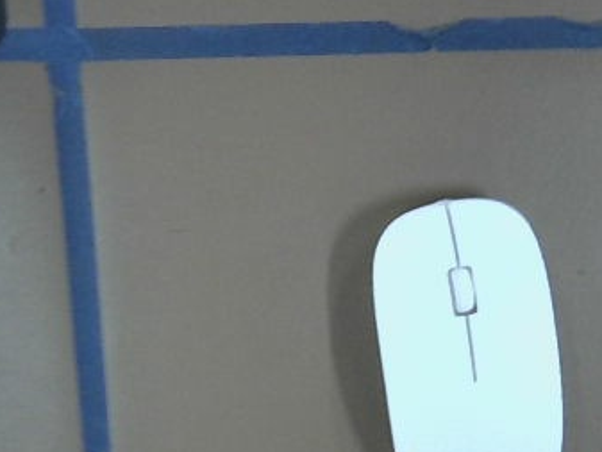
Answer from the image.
Input: Could you estimate how far the mouse at pixel (x=468, y=354) is from the camera in inches? No need to be exact.
Output: About 11 inches.
Input: Could you work out the distance between the spot at pixel (x=510, y=138) and the mouse at pixel (x=468, y=354) in inches? No need to be exact.
Output: About 3 inches.
Input: Is the gap between the camera and the spot at pixel (x=22, y=436) smaller than 5 inches? Yes or no?
Output: No.
Input: Please tell me the depth of the spot at pixel (x=159, y=195) as seen from the camera. Report lengths in inches. No need to be exact.
Output: About 11 inches.
Input: Depth to the spot at pixel (x=510, y=138), please. Report lengths in inches. No need to be exact.
Output: About 11 inches.
Input: If I'm looking through this camera, how far away is the spot at pixel (x=593, y=349) in inches? No need to be exact.
Output: About 12 inches.
Input: Give me the depth of the spot at pixel (x=404, y=293). Report lengths in inches. No need to be exact.
Output: About 11 inches.
Input: What is the depth value of the spot at pixel (x=384, y=195) in inches? No need to be exact.
Output: About 11 inches.
